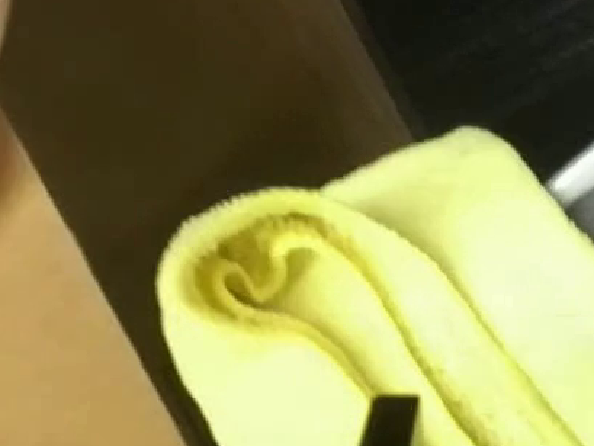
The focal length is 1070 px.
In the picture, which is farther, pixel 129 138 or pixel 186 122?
pixel 186 122

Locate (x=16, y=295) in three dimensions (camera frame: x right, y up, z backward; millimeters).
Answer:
(-101, -28, -421)

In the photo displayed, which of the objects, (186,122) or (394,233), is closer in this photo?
(394,233)

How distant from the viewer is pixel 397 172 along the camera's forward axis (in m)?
0.272

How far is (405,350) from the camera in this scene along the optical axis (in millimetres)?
246

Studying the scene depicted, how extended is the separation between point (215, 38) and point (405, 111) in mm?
132

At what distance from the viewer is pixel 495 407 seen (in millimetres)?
243

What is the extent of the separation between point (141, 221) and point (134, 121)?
0.051 metres

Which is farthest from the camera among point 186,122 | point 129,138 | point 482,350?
point 186,122

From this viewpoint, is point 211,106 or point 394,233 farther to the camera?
point 211,106

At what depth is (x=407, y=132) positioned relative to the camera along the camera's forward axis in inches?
24.79

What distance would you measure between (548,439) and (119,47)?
11.96 inches

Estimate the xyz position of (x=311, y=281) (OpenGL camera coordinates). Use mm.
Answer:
(4, -14, -254)

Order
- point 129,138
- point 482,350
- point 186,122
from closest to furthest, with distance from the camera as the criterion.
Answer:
1. point 482,350
2. point 129,138
3. point 186,122

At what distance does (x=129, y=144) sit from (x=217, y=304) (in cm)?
21.6

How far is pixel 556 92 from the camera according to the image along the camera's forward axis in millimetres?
1295

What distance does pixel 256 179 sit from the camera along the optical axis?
0.534m

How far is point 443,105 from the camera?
4.463ft

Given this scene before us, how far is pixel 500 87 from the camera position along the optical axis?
1325mm

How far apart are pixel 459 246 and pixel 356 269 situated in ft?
0.081

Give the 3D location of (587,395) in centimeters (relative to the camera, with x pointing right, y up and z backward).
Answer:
(6.8, -4.1, -24.2)

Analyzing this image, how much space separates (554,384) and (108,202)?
9.20 inches

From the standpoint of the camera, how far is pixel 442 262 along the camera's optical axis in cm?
24.9
